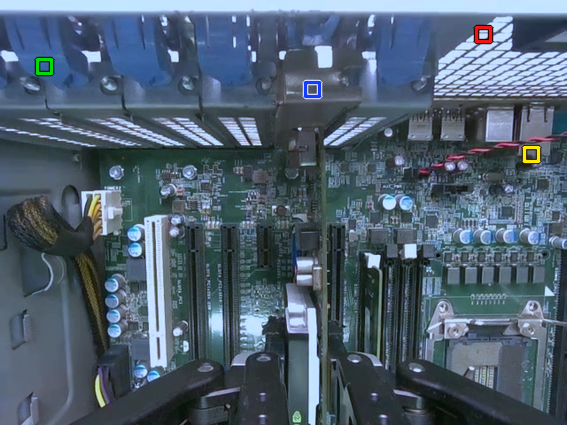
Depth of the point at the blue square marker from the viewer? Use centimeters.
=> 9.3 centimeters
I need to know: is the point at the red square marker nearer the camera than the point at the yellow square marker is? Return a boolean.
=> true
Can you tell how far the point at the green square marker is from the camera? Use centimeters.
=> 8.0 centimeters
